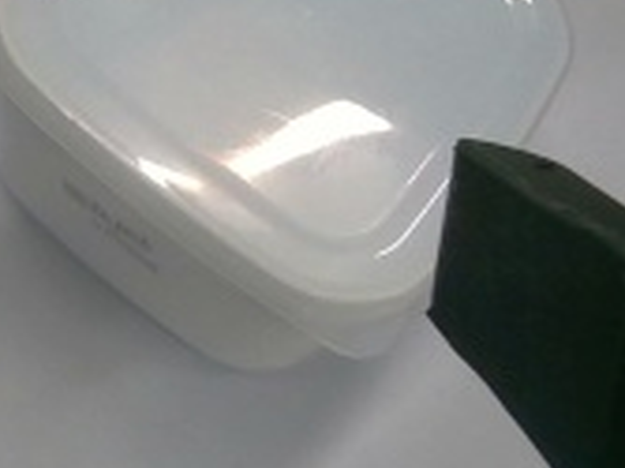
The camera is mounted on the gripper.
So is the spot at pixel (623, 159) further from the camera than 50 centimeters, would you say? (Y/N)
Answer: N.
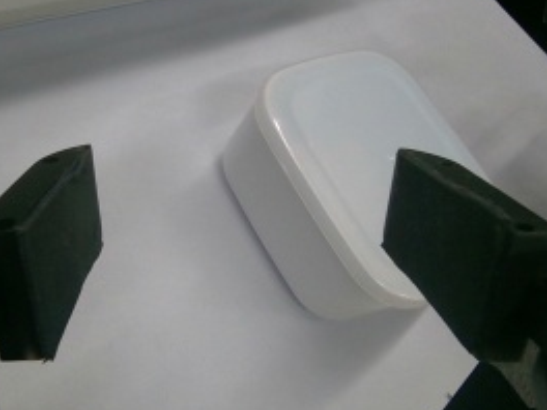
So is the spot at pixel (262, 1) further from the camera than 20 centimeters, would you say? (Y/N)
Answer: Y.
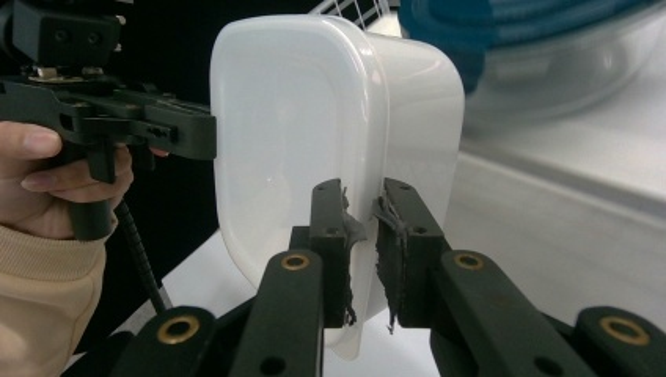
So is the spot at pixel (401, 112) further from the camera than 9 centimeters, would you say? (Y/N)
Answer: Y.
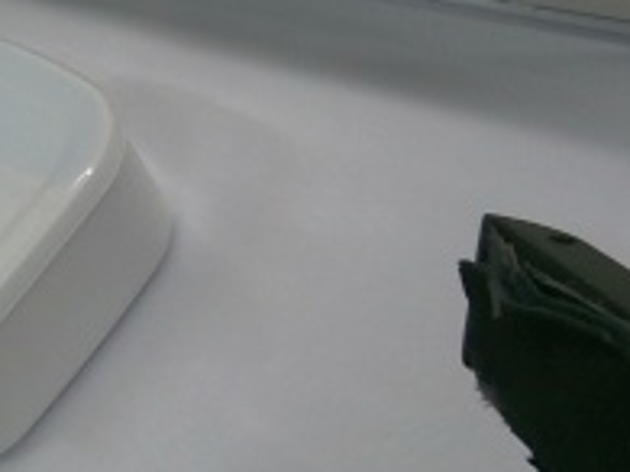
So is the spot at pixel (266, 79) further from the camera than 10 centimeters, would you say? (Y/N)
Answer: Y.
